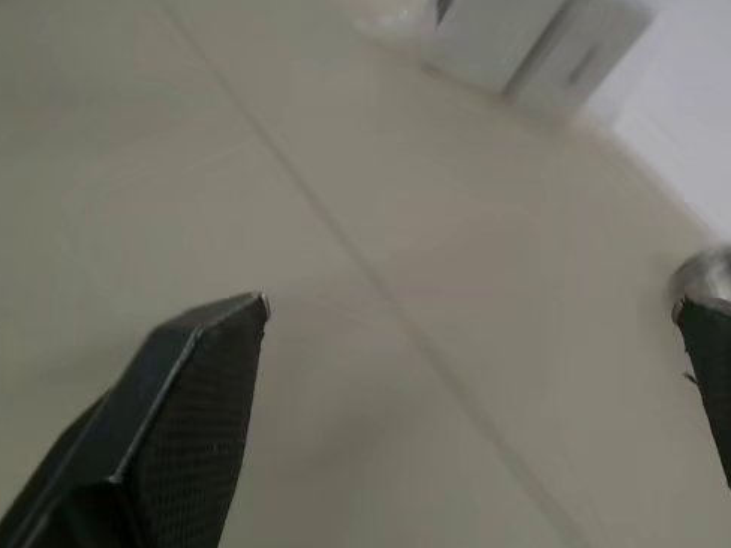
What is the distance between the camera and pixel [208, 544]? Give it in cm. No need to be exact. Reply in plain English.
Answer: Roughly 7 cm.
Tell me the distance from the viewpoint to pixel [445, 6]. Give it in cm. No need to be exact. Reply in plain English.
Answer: Estimated at 47 cm.
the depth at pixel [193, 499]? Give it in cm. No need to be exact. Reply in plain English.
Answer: Approximately 7 cm.
